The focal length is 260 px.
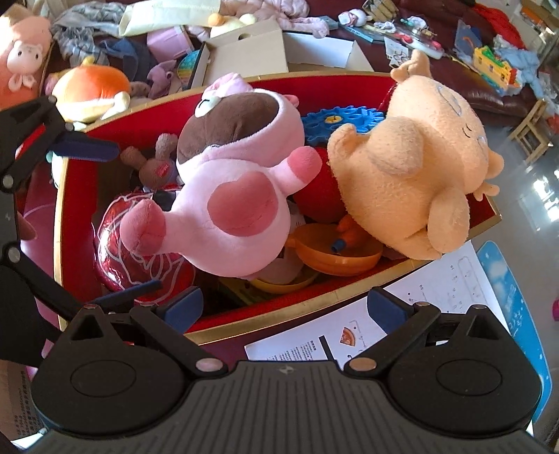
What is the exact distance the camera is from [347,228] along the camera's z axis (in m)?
0.27

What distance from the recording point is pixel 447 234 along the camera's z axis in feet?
0.57

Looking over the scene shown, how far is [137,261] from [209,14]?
78.1cm

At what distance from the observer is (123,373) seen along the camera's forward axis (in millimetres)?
47

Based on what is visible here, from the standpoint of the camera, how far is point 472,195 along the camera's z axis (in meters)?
0.29

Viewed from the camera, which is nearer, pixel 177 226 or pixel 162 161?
pixel 177 226

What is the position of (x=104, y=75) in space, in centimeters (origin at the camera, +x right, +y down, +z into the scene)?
(-39.4, -32.7, 39.4)

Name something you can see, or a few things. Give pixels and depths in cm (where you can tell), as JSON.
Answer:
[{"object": "red foil ball", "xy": [118, 263], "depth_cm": 19.9}, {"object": "printed sheet", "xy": [437, 290], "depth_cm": 44.1}, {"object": "orange bowl", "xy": [335, 251]}, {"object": "red box", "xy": [63, 223], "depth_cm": 20.3}, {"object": "orange plush", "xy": [408, 174], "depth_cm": 16.2}]

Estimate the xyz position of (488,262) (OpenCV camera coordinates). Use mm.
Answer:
(487, 84, 496)

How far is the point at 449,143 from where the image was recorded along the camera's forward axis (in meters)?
0.19

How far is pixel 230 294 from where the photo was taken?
306 mm

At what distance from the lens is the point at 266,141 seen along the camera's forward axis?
214 mm

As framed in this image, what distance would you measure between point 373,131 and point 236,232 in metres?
0.12

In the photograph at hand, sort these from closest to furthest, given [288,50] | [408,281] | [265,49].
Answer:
1. [408,281]
2. [265,49]
3. [288,50]

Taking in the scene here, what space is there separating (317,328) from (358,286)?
0.669 feet

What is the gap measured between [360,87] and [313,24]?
2.712 ft

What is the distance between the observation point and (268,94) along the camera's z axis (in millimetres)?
232

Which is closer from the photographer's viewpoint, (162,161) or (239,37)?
(162,161)
